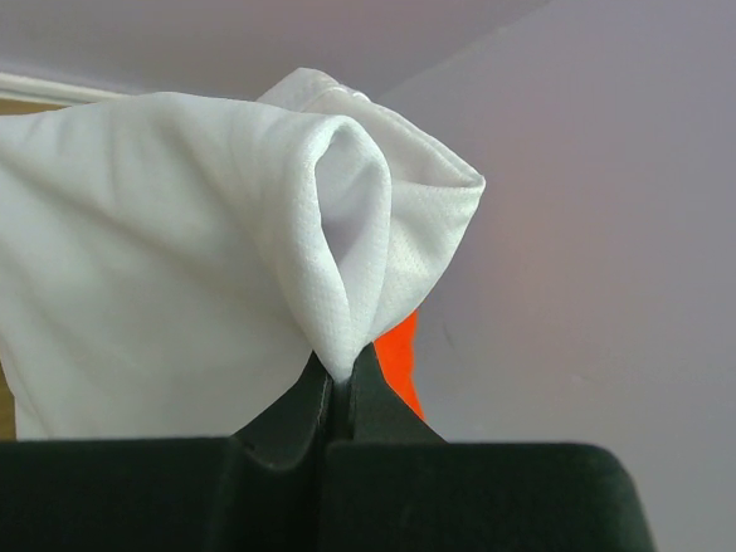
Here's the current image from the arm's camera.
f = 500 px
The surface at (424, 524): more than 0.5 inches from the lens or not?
Yes
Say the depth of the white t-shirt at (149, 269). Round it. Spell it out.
Six inches
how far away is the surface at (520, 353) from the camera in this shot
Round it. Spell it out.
Eighteen inches
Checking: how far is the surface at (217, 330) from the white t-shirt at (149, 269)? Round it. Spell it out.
One inch
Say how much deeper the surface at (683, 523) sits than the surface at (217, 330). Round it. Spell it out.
Nine inches
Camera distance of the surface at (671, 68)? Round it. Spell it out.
Fourteen inches
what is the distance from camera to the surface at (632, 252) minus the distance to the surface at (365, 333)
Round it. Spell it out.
Ten inches
